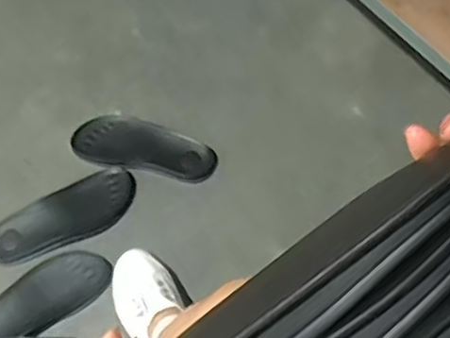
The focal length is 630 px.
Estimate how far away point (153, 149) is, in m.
1.037
